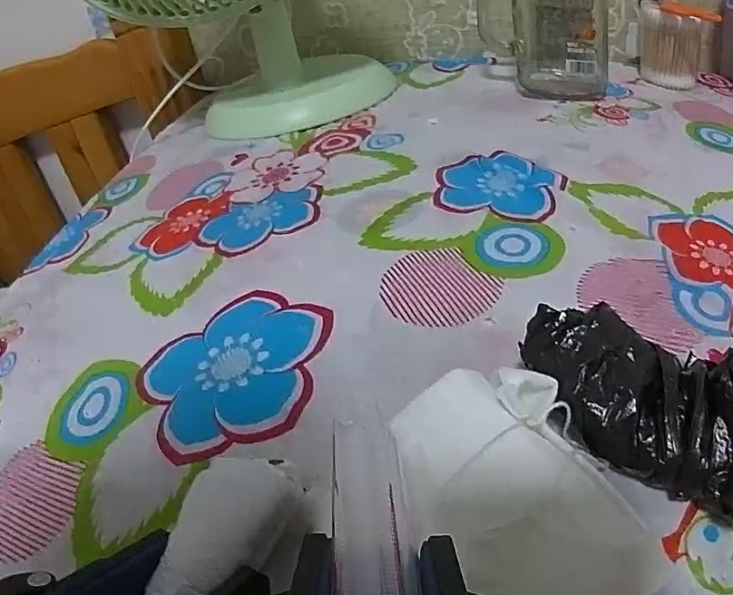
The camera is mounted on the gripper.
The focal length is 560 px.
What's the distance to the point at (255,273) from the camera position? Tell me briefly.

27.7 cm.

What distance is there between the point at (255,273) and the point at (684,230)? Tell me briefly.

Straight line: 21.8 cm.

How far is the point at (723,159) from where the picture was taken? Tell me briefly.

About 31.2 cm from the camera.

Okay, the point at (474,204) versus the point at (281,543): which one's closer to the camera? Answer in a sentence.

I'd say the point at (281,543).

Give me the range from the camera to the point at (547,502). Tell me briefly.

About 12.7 cm.

